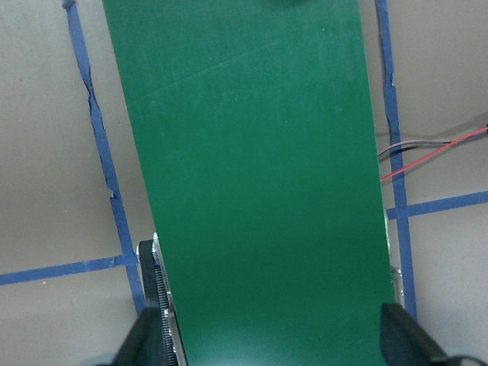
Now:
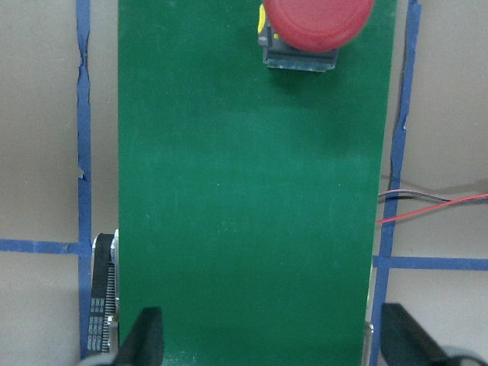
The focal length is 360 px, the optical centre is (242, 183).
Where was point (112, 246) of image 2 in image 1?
[154, 250]
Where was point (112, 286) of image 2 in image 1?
[162, 285]
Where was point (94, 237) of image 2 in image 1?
[135, 246]
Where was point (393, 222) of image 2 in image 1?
[402, 174]
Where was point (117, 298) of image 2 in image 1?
[168, 292]
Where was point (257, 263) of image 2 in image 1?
[283, 235]
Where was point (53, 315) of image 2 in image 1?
[116, 322]
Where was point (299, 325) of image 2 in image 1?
[332, 282]
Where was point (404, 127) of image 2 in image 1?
[392, 84]
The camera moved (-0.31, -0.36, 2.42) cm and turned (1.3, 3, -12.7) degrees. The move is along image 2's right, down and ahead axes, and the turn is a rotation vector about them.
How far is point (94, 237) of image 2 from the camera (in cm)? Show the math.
In image 1: (135, 246)
Lens distortion: small
Without the rotation = (135, 246) rotated by (-1.3, -3, 12.7) degrees = (101, 228)
Parallax in y = 228 - 237 = -9 px, too small to triangulate
Depth by eye ≈ 28.2 cm
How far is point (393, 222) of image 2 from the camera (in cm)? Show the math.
In image 1: (402, 174)
Lens distortion: small
Without the rotation = (402, 174) rotated by (-1.3, -3, 12.7) degrees = (377, 215)
Parallax in x = 377 - 393 = -16 px
Pixels from centre = 377 - 242 = 135 px
Depth = (focal length × move right - pixels from centre × move ahead) / parallax = (360 × (-0.31) - 135 × 2.42) / (-16) = (-111.6 - 326.7) / (-16) = -438.3 / (-16) = 27.4 cm
